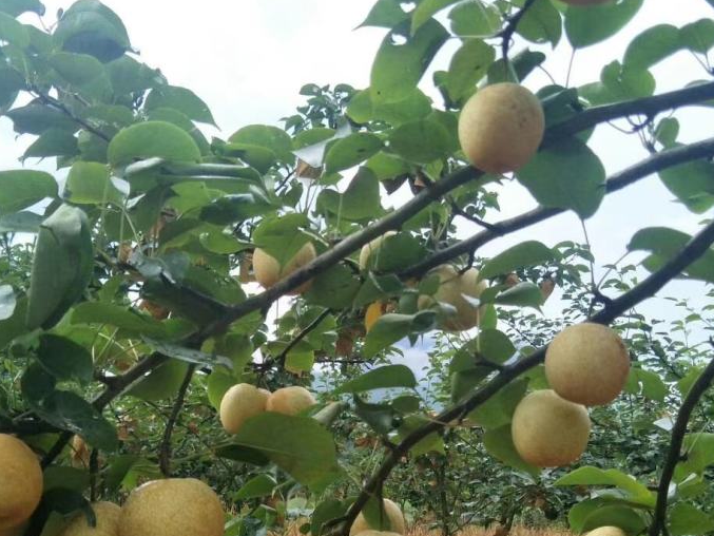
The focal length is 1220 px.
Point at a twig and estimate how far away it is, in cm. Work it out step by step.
Position in the image: (172, 424)
Opposite edges: (161, 472), (189, 365)
Span in pixels = sqrt((189 - 161)**2 + (472 - 365)**2) = 111 px
Physical span ~ 8.7 cm
Depth = focal length * physical span / span in pixels = 1220 * 8.7 / 111 = 95.6 cm
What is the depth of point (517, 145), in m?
0.868
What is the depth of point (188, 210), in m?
1.083
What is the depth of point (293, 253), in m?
1.157
